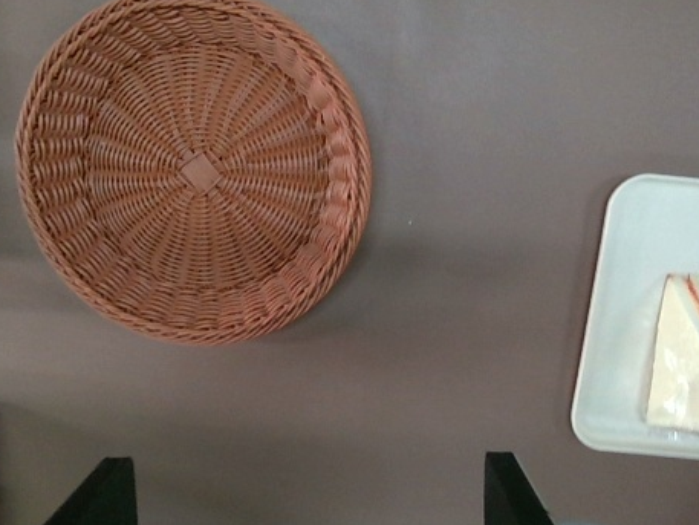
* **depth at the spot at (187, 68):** 50.8 centimetres
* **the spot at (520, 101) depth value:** 51.5 centimetres
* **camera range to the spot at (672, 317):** 54.8 centimetres
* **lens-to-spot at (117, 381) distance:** 58.7 centimetres
